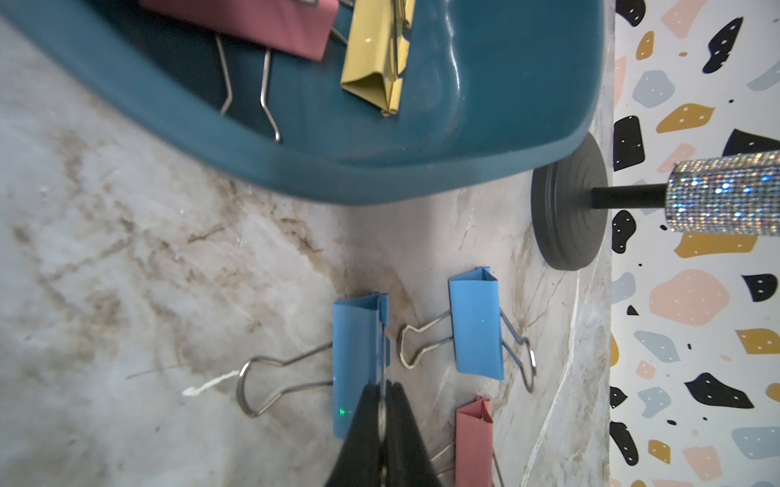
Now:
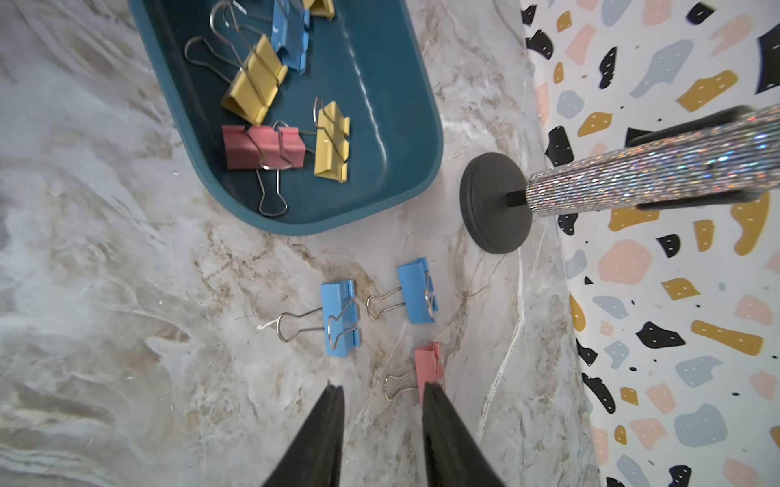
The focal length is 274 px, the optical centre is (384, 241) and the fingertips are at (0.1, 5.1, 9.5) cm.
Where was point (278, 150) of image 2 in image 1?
[279, 1]
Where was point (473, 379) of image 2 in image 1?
[517, 442]
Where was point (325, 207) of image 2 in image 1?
[350, 155]
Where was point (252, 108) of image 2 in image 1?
out of view
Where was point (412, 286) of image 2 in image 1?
[469, 314]
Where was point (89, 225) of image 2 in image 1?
out of view
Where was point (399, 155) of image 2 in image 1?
[489, 90]
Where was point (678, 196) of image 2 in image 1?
out of view
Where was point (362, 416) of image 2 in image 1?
out of view
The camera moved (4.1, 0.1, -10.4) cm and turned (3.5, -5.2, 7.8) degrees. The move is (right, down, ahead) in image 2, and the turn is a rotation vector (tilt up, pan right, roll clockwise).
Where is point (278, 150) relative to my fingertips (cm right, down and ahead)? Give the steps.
In image 1: (279, 1)
Lens distortion: small
With the camera's turn undone = (279, 1) rotated by (-3.5, 5.2, -7.8) degrees = (283, 50)
Disparity in y = 50 - 150 = -100 px
Pixels from centre = 50 - 241 = -191 px
Depth = (focal length · move down - pixels from centre · move ahead) / disparity = (274 · 0.1 - (-191) · (-10.4)) / (-100) = (27.4 - 1986.4) / (-100) = -1959 / (-100) = 19.6 cm
Right of the camera ≈ -7.6 cm
Down from the camera ≈ -6.1 cm
Offset = (right, down, depth) - fingertips = (-7.6, -6.1, 19.6) - (0.1, 5.1, 9.5) = (-7.7, -11.2, 10.1) cm
Between the fingers? no
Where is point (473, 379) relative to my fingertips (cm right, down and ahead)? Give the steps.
In image 1: (517, 442)
Lens distortion: small
With the camera's turn undone = (517, 442) rotated by (-3.5, 5.2, -7.8) degrees = (587, 457)
Disparity in x = 587 - 473 = 114 px
Pixels from centre = 587 - 384 = 203 px
Depth = (focal length · move right - pixels from centre · move ahead) / disparity = (274 · 4.1 - 203 · (-10.4)) / 114 = (1123.4 - (-2111.2)) / 114 = 3234.6 / 114 = 28.4 cm
Right of the camera ≈ 9.3 cm
Down from the camera ≈ 13.3 cm
Offset = (right, down, depth) - fingertips = (9.3, 13.3, 28.4) - (0.1, 5.1, 9.5) = (9.2, 8.2, 18.9) cm
Between the fingers? no
